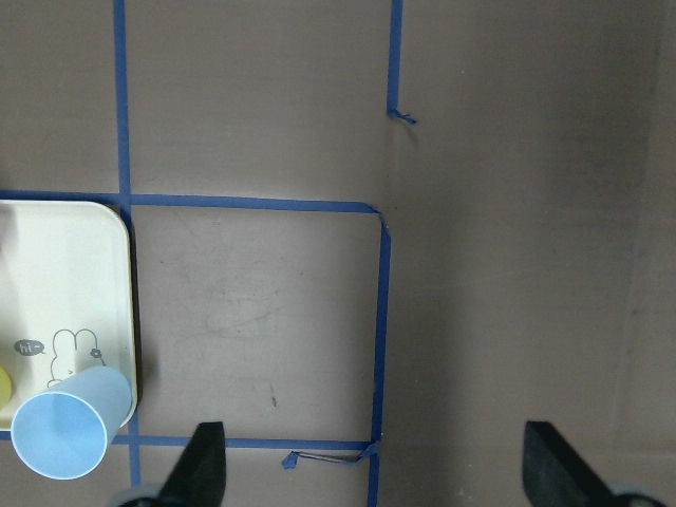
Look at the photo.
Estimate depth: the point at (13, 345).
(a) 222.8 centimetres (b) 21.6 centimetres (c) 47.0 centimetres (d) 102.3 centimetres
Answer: c
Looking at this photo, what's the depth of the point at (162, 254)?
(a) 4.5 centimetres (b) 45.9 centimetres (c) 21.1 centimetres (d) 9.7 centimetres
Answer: b
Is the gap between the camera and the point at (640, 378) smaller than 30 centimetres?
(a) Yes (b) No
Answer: b
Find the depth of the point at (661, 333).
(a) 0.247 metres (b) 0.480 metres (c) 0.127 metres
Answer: b
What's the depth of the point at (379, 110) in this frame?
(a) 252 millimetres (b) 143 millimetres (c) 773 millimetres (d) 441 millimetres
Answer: d
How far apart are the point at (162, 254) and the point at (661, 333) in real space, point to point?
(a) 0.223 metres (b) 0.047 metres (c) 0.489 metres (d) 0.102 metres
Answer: c
